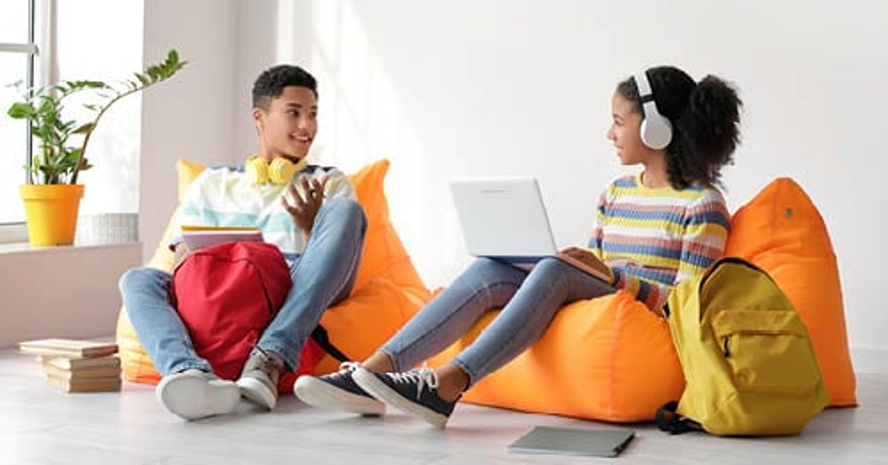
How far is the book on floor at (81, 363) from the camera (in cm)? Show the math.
Endpoints: (42, 364), (120, 361)
Actual size ≈ 22.1 cm
Size in the image = √((120 - 42)² + (364 - 361)²) = 78 px
Focal length ≈ 1520 px
Depth = focal length × actual size / size in the image = 1520 × 22.1 / 78 = 430.7 cm
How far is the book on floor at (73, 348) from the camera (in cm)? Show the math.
Endpoints: (18, 345), (117, 350)
Actual size ≈ 28.4 cm
Size in the image = √((117 - 18)² + (350 - 345)²) = 99 px
Depth = focal length × actual size / size in the image = 1520 × 28.4 / 99 = 436.0 cm
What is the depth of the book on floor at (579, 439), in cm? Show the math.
Endpoints: (517, 438), (629, 443)
Actual size ≈ 26.5 cm
Size in the image = √((629 - 517)² + (443 - 438)²) = 112 px
Depth = focal length × actual size / size in the image = 1520 × 26.5 / 112 = 359.6 cm
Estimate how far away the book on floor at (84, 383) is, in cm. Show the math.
Endpoints: (50, 383), (122, 384)
Actual size ≈ 20.5 cm
Size in the image = √((122 - 50)² + (384 - 383)²) = 72 px
Depth = focal length × actual size / size in the image = 1520 × 20.5 / 72 = 432.8 cm
